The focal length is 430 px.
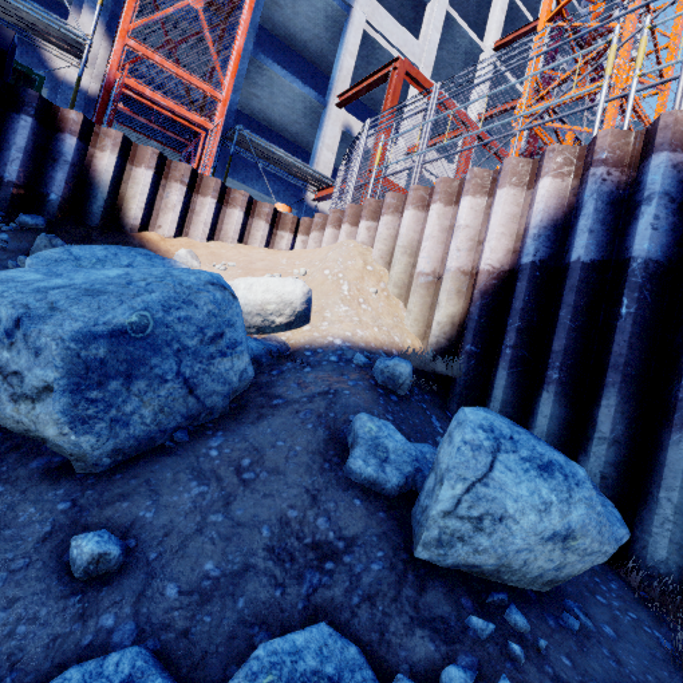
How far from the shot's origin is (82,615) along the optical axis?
1661 millimetres

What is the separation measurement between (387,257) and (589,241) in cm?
290

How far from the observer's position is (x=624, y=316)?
3.27 meters

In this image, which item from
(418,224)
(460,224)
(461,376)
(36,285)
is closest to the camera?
(36,285)

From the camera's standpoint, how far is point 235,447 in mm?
2605

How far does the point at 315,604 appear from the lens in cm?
180

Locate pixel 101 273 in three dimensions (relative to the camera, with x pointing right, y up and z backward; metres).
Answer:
(-1.46, 0.41, -2.74)

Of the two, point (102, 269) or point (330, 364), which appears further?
point (330, 364)

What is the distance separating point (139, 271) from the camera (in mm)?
2839

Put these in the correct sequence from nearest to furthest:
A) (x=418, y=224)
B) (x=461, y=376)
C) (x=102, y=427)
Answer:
(x=102, y=427) → (x=461, y=376) → (x=418, y=224)

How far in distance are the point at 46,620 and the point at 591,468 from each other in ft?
11.3

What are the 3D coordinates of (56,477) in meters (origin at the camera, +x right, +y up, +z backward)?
(-1.45, -0.70, -2.29)

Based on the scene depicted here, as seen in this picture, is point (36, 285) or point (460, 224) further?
point (460, 224)

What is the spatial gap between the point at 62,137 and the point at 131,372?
221 inches

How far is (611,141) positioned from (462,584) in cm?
391

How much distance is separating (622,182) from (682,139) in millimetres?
493

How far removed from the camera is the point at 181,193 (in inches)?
283

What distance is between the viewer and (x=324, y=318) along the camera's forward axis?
4801mm

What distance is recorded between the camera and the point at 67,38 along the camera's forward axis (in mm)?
11838

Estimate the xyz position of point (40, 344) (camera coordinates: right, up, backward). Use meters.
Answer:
(-1.43, -0.02, -2.17)

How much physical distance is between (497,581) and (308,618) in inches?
36.0

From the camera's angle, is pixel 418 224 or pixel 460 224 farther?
pixel 418 224

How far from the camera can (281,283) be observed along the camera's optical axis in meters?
4.42
